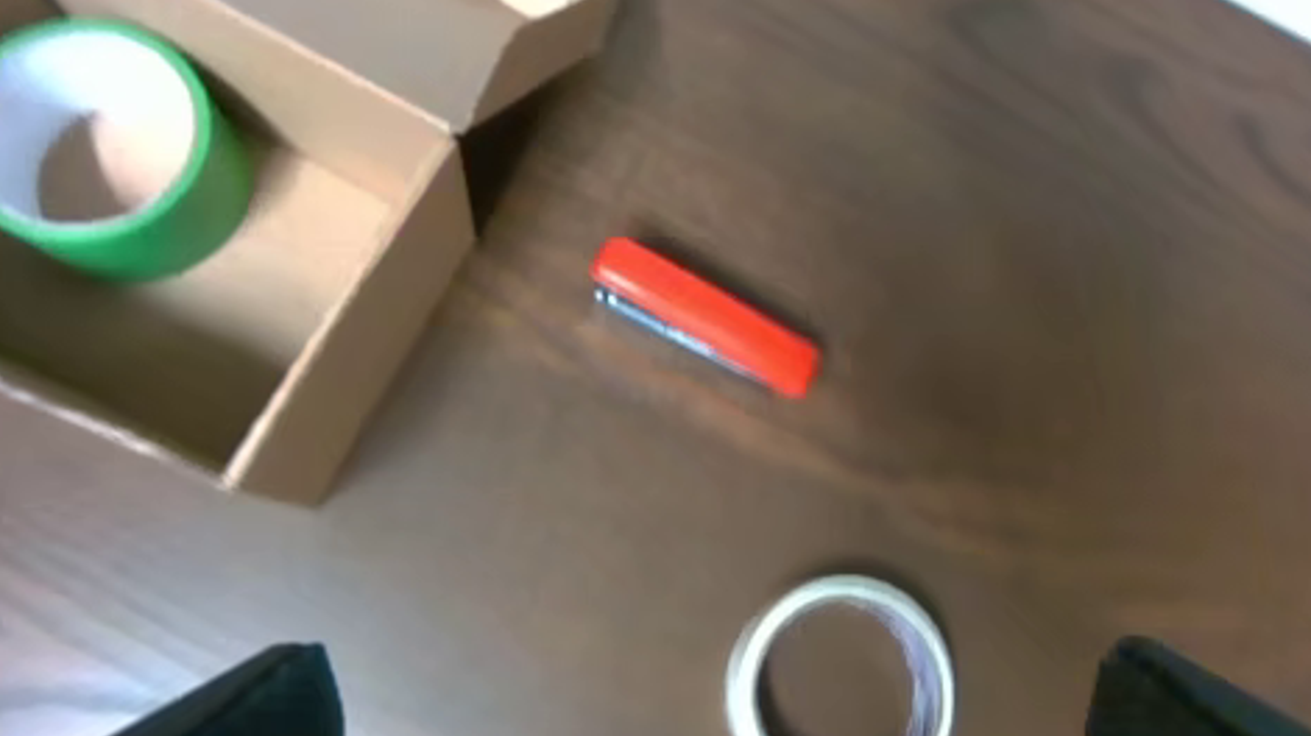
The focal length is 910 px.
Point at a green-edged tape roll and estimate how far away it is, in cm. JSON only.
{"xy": [93, 157], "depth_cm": 37.2}
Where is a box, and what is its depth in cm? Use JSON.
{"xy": [366, 32], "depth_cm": 31.8}
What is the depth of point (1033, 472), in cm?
42.1
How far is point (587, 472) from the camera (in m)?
0.386
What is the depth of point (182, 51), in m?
0.341
